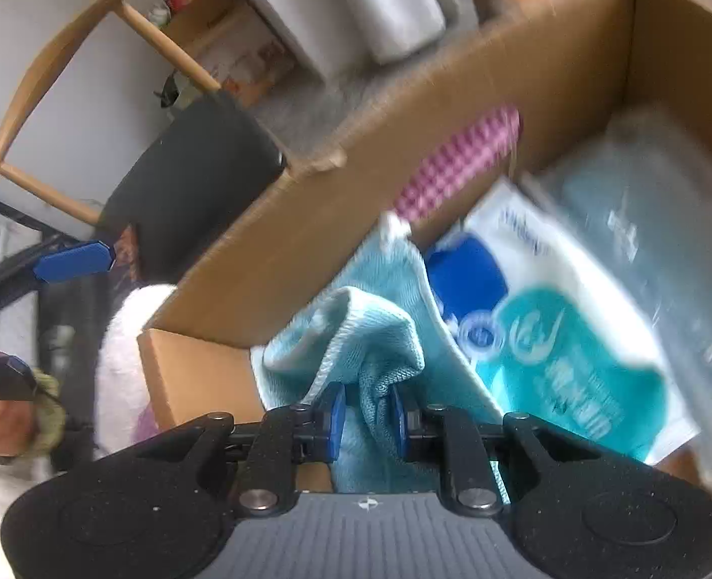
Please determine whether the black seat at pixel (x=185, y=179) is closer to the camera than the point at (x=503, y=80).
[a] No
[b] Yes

[a]

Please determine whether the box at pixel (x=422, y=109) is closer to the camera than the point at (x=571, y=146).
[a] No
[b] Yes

[b]

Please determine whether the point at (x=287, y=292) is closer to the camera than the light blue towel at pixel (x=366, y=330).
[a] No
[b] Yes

[a]

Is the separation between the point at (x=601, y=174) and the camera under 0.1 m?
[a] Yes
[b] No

[b]

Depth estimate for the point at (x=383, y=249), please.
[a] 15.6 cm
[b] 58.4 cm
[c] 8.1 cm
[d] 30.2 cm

[a]

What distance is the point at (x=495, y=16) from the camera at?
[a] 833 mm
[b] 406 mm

[a]

